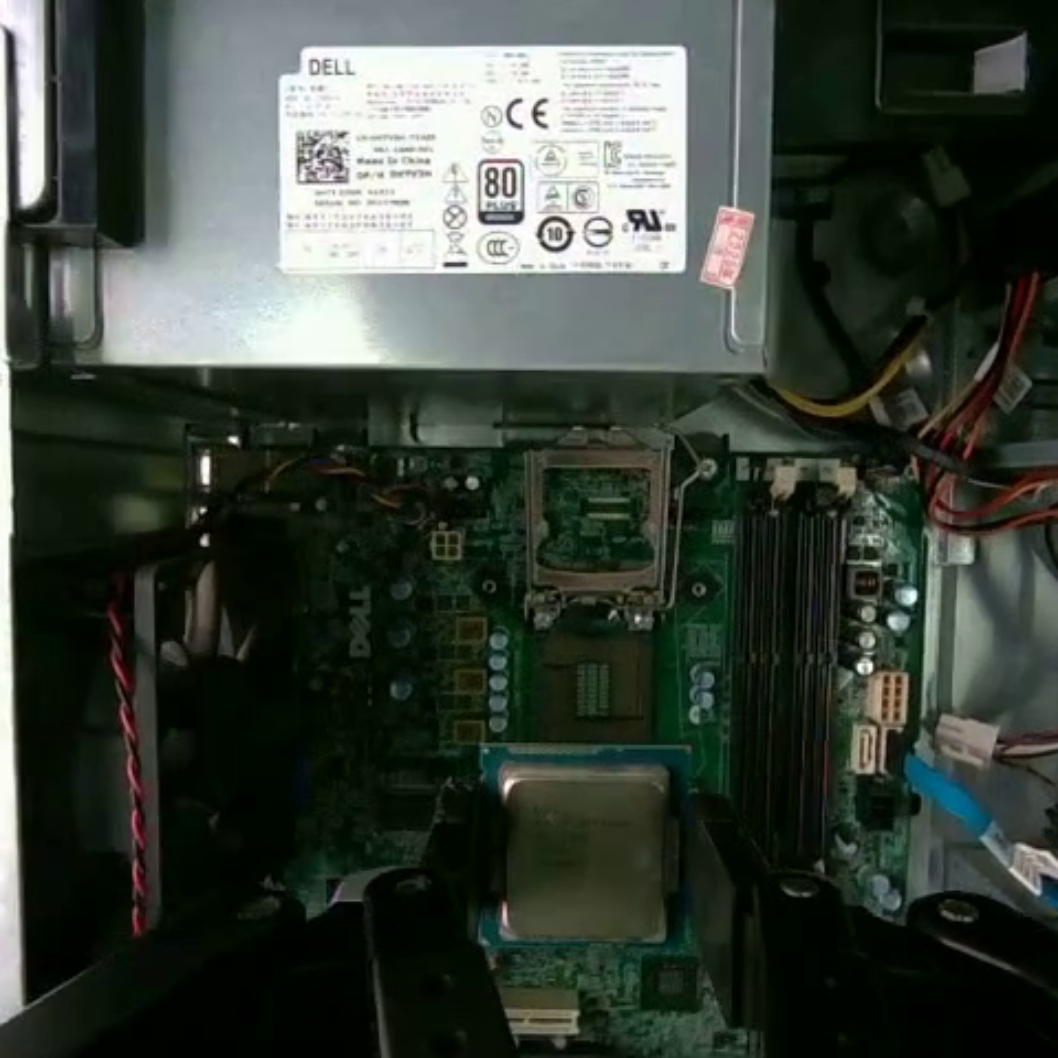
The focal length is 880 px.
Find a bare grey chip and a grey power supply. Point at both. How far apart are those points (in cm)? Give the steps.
Bare grey chip: at (587, 856), depth ≈ 15.7 cm
Grey power supply: at (426, 179), depth ≈ 16.6 cm
Gap across the image ≈ 12.9 cm
Depth gap = 16.6 - 15.7 = 0.9 cm
Straight-line distance = sqrt(gap across the image^2 + depth gap^2) = sqrt(12.9^2 + 0.9^2) = 12.9 cm
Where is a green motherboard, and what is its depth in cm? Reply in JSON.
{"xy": [435, 664], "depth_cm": 31.5}
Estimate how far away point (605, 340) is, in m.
0.168
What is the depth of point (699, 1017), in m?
0.323
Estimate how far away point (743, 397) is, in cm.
31.8
